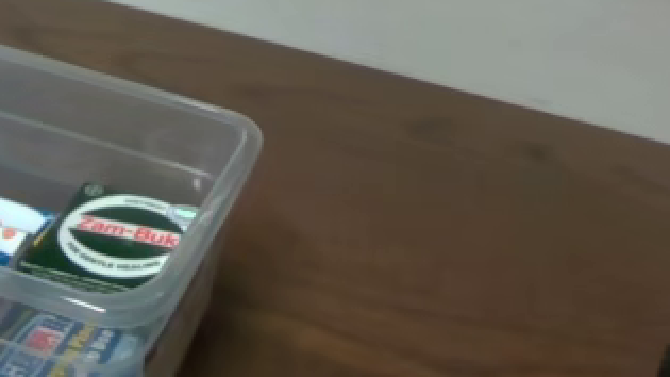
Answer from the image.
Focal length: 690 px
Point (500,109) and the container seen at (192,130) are 36.4 cm apart.
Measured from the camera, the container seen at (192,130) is 31.4 cm away.
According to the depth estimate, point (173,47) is 58.1 cm from the camera.
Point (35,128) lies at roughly 33.4 cm from the camera.
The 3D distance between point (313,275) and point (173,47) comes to 28.9 cm.
